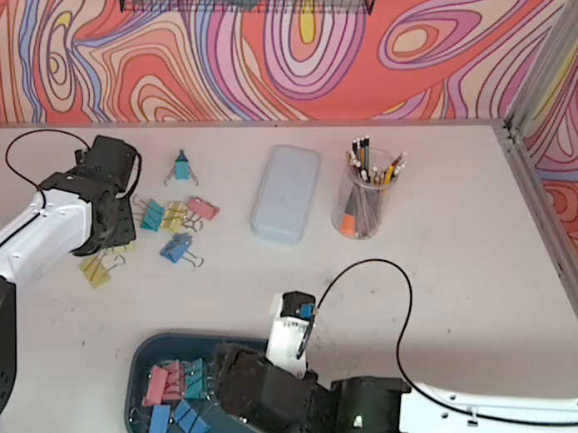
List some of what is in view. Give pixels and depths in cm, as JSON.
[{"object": "pink binder clip", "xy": [206, 211], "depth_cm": 107.9}, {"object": "clear pen cup", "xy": [368, 176], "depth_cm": 93.3}]
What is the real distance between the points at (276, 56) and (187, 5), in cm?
20.1
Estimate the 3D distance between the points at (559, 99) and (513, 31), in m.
0.15
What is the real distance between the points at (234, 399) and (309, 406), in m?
0.07
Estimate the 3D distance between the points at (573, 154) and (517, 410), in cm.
77.2
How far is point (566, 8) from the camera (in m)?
1.06
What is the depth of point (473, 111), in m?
1.26
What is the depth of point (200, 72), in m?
1.18
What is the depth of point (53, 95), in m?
1.21
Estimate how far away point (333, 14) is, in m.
1.09
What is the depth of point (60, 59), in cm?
115.0
